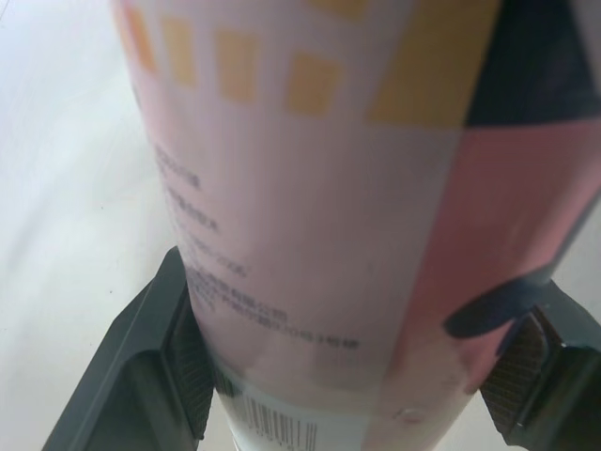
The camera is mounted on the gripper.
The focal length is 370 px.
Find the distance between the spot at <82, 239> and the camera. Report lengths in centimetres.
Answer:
17.5 centimetres.
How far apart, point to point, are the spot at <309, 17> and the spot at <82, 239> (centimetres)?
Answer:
17.7 centimetres.
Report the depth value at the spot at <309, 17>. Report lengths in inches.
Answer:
1.4 inches.
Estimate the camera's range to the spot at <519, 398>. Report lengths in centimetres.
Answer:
6.3 centimetres.
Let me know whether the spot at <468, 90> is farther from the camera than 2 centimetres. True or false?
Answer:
True.
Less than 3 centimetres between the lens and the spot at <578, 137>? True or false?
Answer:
False.
